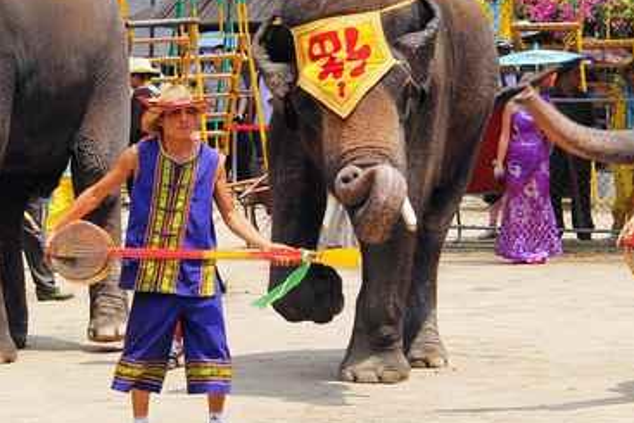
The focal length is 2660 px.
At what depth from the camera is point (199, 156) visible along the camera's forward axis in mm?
10345

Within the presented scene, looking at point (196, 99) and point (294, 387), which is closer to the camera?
point (196, 99)

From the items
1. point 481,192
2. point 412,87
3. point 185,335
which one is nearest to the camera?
point 185,335

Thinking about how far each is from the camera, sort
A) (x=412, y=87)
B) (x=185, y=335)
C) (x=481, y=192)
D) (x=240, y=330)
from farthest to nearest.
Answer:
(x=481, y=192) > (x=240, y=330) > (x=412, y=87) > (x=185, y=335)

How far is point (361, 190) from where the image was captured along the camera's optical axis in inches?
463

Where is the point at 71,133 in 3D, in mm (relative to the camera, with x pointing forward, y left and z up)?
(14644, 1345, 428)

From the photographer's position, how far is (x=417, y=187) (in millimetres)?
12552

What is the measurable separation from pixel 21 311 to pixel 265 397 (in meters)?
2.94

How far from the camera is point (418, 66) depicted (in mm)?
12349

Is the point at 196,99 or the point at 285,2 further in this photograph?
the point at 285,2

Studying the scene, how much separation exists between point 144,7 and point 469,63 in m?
26.7

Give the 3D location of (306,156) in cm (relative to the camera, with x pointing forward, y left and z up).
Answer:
(1273, 5, 26)

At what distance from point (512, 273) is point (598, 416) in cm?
843

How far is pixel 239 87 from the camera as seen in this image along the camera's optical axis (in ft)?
87.5

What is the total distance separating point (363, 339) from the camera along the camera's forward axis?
12.5 meters

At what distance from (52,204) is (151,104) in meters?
9.49

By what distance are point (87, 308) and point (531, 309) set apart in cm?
290

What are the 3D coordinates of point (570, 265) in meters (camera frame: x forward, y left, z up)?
(20.43, -1.96, -0.41)

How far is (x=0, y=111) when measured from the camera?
44.4 ft

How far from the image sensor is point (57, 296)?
17840mm

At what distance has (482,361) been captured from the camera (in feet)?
44.0

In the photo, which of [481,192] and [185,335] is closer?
[185,335]

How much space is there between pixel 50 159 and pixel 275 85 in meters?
2.56
